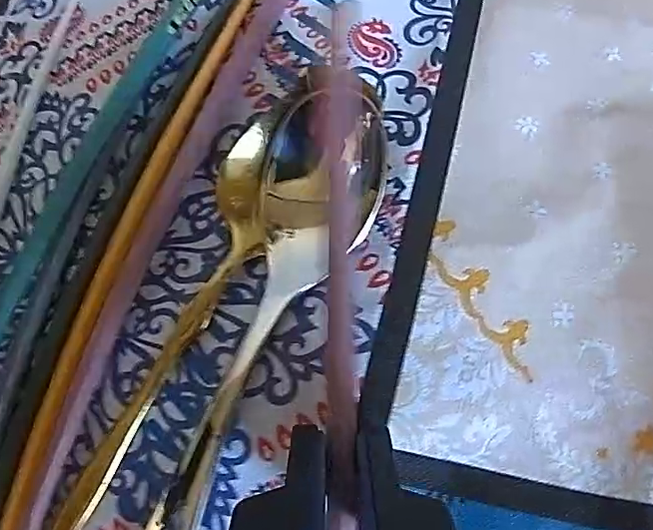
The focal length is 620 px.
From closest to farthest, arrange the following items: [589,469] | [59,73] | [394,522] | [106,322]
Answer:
[394,522], [589,469], [106,322], [59,73]

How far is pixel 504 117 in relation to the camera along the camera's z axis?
15.1 centimetres

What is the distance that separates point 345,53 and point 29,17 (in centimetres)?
12.0

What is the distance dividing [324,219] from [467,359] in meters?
0.044

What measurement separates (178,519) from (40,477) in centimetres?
3.9

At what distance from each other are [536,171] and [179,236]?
9.1cm

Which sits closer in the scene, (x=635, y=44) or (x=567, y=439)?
(x=567, y=439)

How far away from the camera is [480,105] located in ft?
0.501

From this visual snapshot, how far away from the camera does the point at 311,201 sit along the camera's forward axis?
0.137m

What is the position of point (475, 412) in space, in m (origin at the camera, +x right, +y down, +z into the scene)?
(0.032, 0.032, 0.128)

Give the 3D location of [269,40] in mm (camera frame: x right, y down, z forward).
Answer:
(-17, -65, 170)

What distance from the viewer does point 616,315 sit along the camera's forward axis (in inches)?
5.12

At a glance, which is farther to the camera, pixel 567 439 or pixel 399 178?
pixel 399 178

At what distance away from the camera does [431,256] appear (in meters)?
0.140

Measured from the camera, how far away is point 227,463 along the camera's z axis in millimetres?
131

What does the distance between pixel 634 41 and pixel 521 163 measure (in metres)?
0.057

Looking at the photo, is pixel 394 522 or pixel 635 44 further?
pixel 635 44

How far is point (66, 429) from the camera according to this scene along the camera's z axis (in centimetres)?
14.0

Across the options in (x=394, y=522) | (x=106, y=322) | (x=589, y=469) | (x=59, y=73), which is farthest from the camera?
(x=59, y=73)

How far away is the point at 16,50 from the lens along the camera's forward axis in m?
0.188

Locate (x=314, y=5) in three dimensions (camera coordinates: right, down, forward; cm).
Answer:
(-0.4, -7.8, 17.2)

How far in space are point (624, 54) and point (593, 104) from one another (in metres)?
0.022

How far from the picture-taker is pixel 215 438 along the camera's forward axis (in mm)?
131
